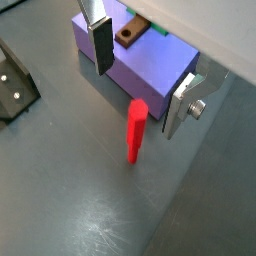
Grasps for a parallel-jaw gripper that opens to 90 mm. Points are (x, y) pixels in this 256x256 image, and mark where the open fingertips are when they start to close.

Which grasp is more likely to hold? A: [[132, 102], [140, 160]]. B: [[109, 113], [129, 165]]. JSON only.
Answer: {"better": "A", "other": "slips"}

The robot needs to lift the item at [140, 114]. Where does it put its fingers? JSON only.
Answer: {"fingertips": [[118, 125], [152, 132]]}

